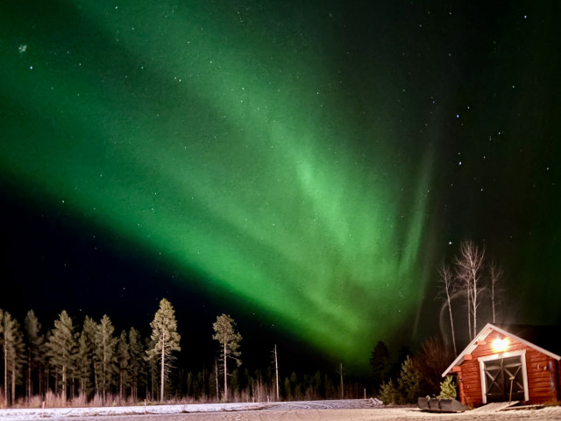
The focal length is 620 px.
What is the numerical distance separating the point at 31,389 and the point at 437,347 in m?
47.9

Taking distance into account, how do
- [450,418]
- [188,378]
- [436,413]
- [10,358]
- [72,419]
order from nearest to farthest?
[450,418] → [436,413] → [72,419] → [10,358] → [188,378]

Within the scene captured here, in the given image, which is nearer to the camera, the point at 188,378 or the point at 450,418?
the point at 450,418

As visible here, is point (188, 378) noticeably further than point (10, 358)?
Yes

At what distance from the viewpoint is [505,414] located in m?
25.2

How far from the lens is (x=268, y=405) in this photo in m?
46.6

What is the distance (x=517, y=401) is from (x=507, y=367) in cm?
184

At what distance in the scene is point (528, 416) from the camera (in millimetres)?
22891

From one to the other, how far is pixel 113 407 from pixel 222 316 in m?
18.7

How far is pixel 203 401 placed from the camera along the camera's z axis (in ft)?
180

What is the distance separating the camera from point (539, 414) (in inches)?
911

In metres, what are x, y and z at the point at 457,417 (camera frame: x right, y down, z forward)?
(7.28, 8.52, 25.64)

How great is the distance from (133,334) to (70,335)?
9.96m

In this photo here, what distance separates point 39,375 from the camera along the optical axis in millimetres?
67812

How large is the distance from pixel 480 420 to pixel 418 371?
21.3 meters

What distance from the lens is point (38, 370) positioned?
2793 inches

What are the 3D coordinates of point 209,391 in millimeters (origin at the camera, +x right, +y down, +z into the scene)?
(-8425, 21665, 74312)

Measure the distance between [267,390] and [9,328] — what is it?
27.9 meters

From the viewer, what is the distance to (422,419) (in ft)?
81.3

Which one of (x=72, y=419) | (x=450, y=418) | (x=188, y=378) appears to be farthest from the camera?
(x=188, y=378)

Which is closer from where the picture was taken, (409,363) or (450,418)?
(450,418)

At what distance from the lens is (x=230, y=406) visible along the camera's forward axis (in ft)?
150

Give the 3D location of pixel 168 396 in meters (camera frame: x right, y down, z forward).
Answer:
(-11.81, 19.63, 65.75)
